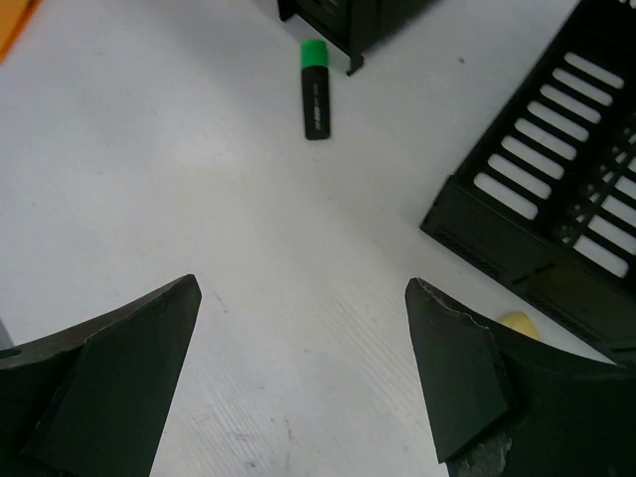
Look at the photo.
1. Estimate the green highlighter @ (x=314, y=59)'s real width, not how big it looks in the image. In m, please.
0.024 metres.
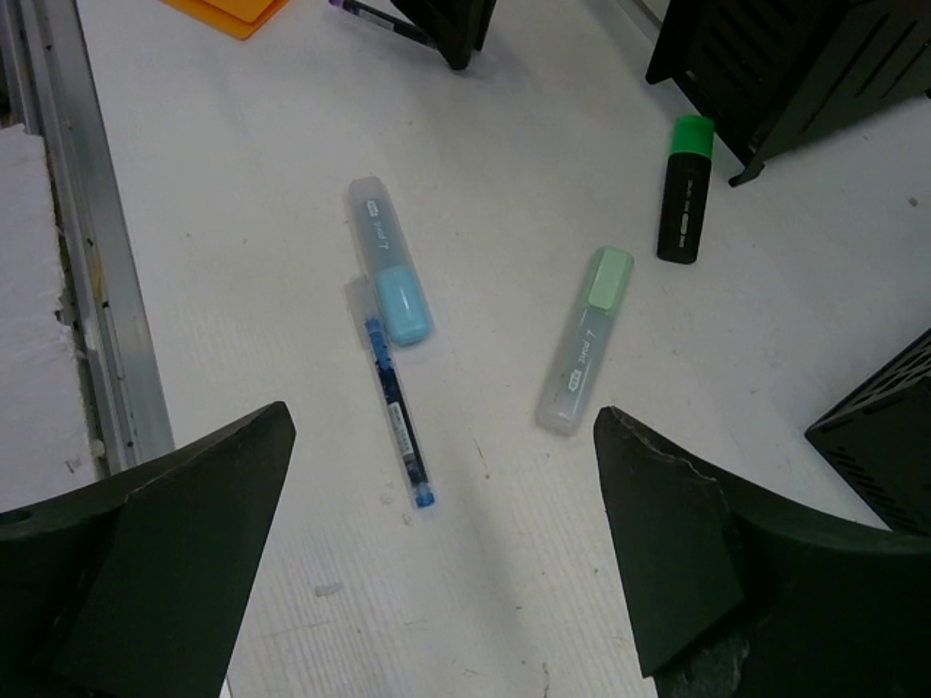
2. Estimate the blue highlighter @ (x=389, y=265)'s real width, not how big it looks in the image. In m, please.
0.026 metres.
